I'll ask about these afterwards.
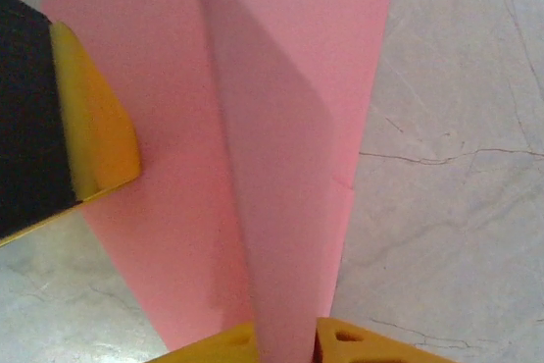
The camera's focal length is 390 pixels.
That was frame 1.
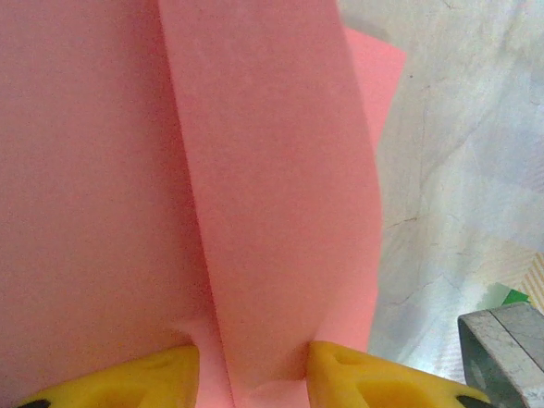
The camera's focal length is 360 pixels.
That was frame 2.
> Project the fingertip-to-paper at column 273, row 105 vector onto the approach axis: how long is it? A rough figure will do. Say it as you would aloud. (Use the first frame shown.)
forty-three millimetres
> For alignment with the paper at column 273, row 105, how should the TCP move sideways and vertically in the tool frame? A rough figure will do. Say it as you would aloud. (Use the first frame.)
six millimetres to the left; forty-seven millimetres up
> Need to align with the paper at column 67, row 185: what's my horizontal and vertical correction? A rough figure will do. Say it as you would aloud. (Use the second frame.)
twenty-nine millimetres to the left; fifty-three millimetres up
